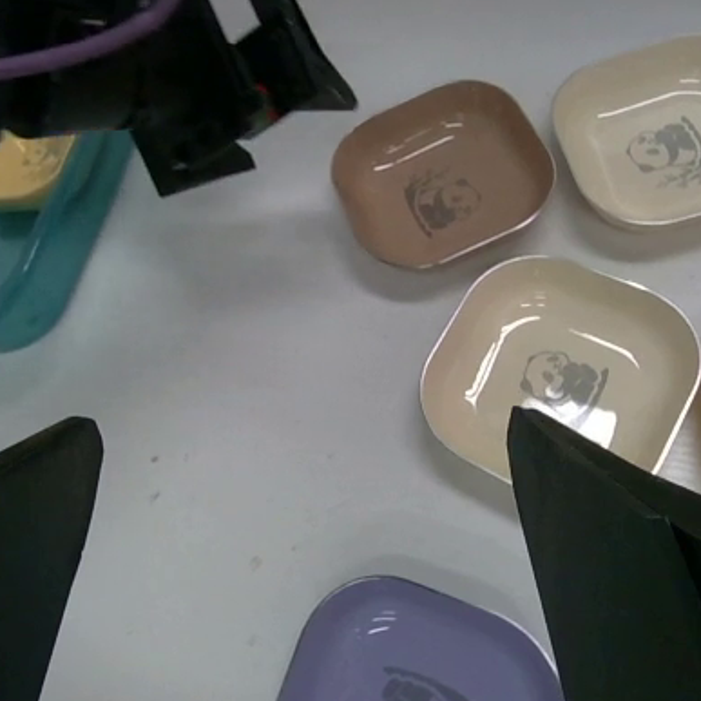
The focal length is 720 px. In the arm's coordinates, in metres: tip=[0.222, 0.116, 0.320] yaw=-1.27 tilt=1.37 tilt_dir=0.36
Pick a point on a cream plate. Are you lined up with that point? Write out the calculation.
Cream plate: at (555, 337)
Going straight down, the gripper lands at: (462, 608)
Error right in the image ~ 0.073 m
Error up in the image ~ 0.163 m
Image right, in the arm's axes = (cos(yaw), sin(yaw)) = (cos(-1.27), sin(-1.27)) = (0.296, -0.955)
Image up, in the arm's axes = (-sin(yaw), cos(yaw)) = (0.955, 0.296)
Move = error right * image right + error up * image up = 0.073 * (0.296, -0.955) + 0.163 * (0.955, 0.296) = (0.177, -0.021) m
Target = tip + move = (0.222, 0.116) + (0.177, -0.021) = (0.399, 0.095) m
Distance to move = sqrt(0.177**2 + (-0.021)**2) = 0.178 m
Lined up (within 0.02 m)? 0.178 >= 0.02, so no
